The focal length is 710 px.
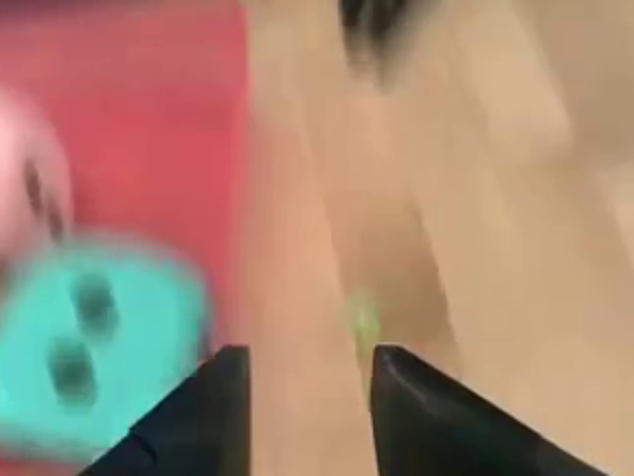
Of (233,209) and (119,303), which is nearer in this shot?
(119,303)

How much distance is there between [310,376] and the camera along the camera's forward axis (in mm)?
337

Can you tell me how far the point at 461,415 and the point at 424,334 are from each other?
26.5 cm

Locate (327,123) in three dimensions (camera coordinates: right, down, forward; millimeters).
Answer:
(5, -64, 402)

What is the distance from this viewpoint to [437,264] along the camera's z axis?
1.183 feet

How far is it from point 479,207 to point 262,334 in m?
0.13

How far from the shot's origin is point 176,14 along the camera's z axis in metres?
0.44

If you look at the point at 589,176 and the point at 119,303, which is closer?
the point at 119,303

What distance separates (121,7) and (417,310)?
0.880 ft

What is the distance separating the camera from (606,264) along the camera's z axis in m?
0.36

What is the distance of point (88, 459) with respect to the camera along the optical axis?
0.24 metres

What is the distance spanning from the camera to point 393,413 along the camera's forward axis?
9.4cm

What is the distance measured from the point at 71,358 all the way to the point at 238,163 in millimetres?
168

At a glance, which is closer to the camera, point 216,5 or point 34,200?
point 34,200

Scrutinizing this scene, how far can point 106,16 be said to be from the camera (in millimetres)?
442

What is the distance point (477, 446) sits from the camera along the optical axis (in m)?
0.07

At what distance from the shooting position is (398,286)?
14.02 inches

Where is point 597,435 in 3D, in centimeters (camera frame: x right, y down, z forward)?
(12.0, 8.6, 31.9)

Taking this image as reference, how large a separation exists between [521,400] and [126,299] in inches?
7.15

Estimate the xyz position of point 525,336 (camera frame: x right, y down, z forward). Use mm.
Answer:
(95, 46, 341)

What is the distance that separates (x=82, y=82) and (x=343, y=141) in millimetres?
162
